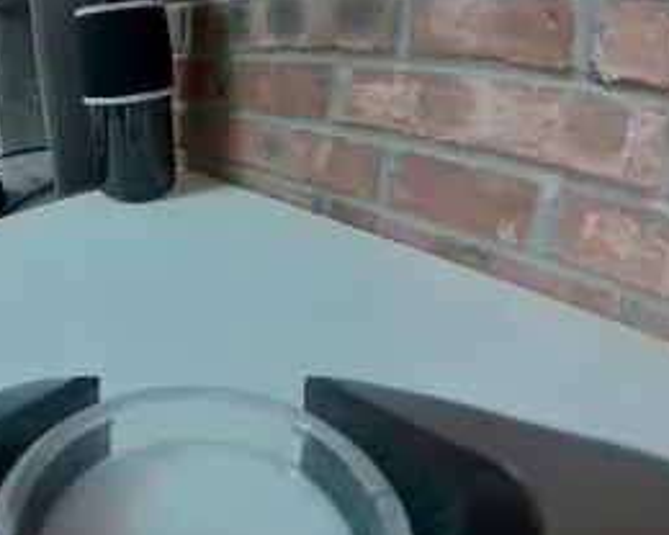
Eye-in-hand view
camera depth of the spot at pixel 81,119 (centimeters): 37.3
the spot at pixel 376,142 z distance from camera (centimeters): 30.6
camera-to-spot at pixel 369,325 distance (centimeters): 24.2
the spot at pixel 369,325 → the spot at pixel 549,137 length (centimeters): 16.2
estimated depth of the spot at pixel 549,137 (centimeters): 24.3
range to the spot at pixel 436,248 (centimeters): 31.8
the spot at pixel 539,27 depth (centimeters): 21.6
